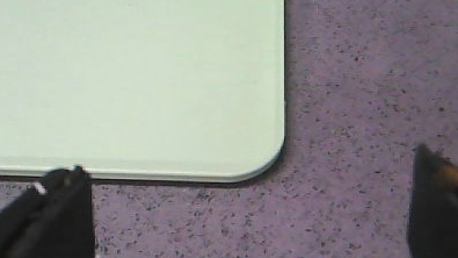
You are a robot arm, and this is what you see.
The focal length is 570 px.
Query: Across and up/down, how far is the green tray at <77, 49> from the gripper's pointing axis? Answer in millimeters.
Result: left 125 millimeters / down 81 millimeters
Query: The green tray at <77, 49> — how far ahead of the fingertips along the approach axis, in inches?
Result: about 11.9 inches
